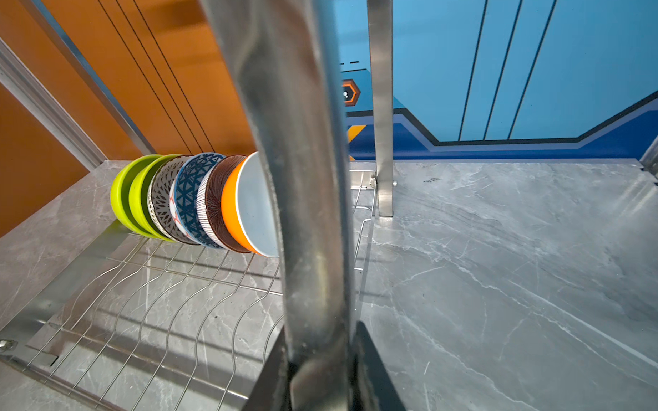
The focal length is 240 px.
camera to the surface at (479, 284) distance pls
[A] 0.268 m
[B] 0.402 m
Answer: [A] 0.268 m
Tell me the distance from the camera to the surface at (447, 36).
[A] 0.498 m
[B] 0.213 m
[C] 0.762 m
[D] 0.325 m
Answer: [D] 0.325 m
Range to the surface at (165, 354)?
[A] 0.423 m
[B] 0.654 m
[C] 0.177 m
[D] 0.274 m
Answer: [D] 0.274 m
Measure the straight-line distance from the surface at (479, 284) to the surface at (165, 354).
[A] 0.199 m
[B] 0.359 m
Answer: [B] 0.359 m
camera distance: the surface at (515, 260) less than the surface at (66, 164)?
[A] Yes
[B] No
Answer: [A] Yes
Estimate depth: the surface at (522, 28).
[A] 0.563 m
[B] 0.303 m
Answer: [B] 0.303 m
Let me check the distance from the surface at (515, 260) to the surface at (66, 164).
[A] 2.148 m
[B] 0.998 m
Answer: [B] 0.998 m
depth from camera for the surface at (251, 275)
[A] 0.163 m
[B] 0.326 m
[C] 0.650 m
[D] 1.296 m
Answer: [B] 0.326 m
